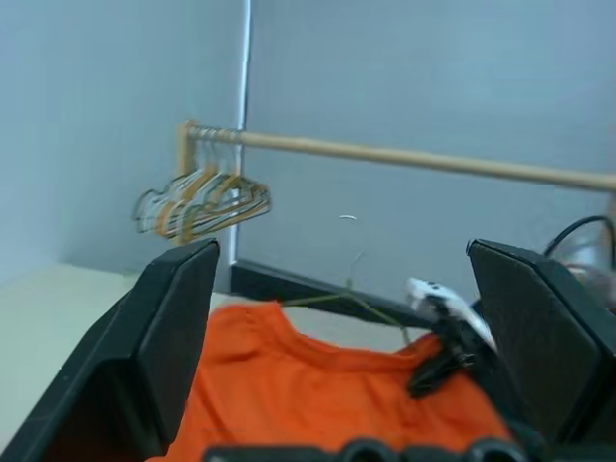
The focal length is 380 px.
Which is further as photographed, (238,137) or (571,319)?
(238,137)

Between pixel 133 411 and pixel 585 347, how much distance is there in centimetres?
7.6

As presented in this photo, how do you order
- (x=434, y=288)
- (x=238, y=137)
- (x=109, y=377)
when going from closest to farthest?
(x=109, y=377) < (x=434, y=288) < (x=238, y=137)

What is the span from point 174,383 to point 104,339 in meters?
0.017

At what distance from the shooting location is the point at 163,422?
0.067m

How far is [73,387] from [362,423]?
41.5 cm

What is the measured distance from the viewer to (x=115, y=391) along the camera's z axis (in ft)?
0.199

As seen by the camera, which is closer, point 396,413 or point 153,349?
point 153,349

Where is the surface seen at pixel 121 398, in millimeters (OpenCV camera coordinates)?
(-31, 28, 62)

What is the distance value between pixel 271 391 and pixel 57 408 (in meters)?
0.429

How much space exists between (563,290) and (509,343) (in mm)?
20

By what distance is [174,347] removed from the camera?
0.235 feet

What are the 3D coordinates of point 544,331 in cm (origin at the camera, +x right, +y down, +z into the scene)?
(4.5, 1.9, 7.2)

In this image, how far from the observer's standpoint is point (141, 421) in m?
0.065

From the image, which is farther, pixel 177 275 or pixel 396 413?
pixel 396 413

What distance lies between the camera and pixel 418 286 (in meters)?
0.418

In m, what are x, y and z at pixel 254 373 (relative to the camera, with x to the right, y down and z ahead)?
(-0.070, 0.179, 0.474)

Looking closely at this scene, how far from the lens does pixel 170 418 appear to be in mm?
71

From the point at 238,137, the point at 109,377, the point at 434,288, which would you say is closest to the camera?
the point at 109,377

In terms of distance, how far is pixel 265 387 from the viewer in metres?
0.453

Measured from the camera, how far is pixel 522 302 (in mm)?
80

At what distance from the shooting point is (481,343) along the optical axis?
383 mm

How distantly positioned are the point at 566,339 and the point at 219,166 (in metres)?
0.760
